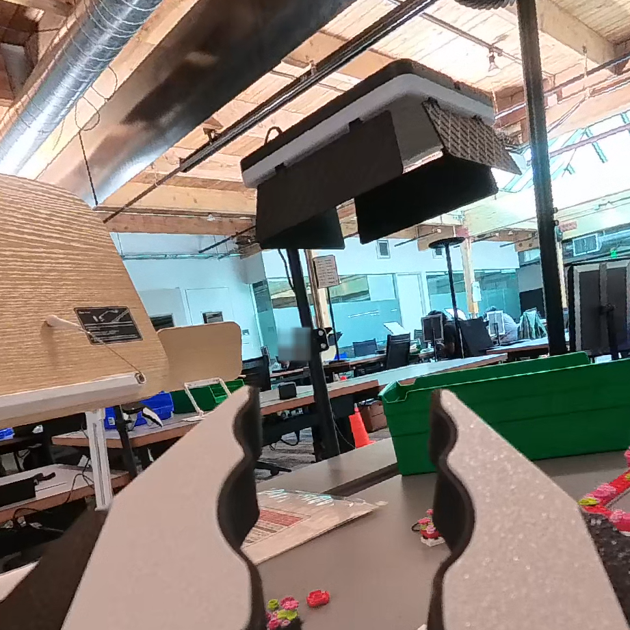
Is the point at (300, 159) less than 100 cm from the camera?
yes

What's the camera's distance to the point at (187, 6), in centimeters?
356.2 cm

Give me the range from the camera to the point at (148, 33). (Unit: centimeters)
374.2 cm

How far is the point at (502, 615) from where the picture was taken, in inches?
2.6 in

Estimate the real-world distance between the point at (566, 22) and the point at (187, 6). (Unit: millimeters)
3542 mm

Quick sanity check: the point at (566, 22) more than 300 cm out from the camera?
yes

